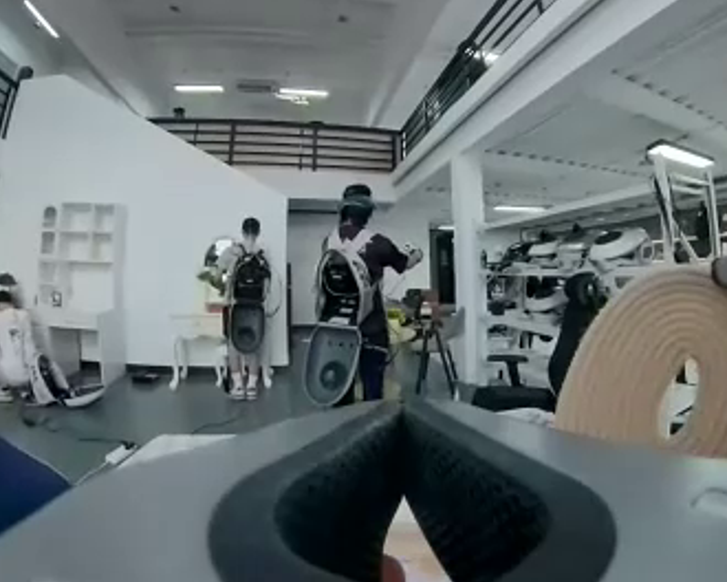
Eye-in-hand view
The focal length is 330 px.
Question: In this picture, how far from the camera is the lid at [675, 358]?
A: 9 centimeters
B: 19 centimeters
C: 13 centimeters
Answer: B: 19 centimeters

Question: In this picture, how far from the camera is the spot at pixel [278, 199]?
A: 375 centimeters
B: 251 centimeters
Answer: A: 375 centimeters

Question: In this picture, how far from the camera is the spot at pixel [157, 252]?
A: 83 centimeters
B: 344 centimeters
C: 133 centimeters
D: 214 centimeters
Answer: B: 344 centimeters

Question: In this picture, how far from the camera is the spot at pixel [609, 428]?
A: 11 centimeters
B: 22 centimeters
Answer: B: 22 centimeters

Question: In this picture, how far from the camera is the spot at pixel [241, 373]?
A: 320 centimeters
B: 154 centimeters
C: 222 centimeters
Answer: A: 320 centimeters

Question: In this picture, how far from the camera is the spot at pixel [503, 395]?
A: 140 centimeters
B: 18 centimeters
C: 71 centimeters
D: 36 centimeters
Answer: A: 140 centimeters

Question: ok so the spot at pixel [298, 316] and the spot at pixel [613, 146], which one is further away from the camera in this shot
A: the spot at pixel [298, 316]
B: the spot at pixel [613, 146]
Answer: A: the spot at pixel [298, 316]

